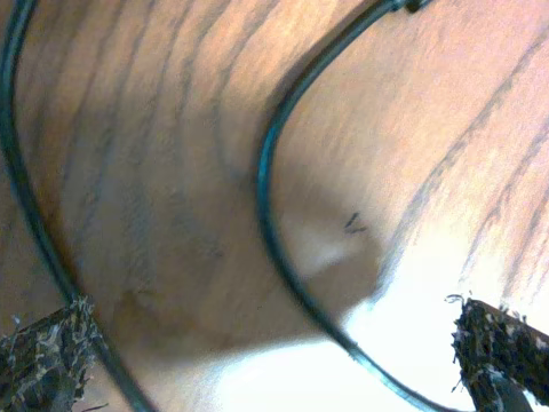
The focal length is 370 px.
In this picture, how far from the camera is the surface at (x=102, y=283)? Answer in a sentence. The z-distance from the camera to the surface at (x=102, y=283) is 4.2 inches.
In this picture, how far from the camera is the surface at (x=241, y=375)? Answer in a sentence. The z-distance from the camera to the surface at (x=241, y=375) is 4.5 inches.
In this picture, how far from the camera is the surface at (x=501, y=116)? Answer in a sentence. The z-distance from the camera to the surface at (x=501, y=116) is 4.9 inches.
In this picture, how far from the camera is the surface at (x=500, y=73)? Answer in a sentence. The z-distance from the camera to the surface at (x=500, y=73) is 4.9 inches.
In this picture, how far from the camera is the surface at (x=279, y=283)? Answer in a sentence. The z-distance from the camera to the surface at (x=279, y=283) is 4.5 inches.
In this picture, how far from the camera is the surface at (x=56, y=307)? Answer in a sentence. The z-distance from the camera to the surface at (x=56, y=307) is 4.1 inches.
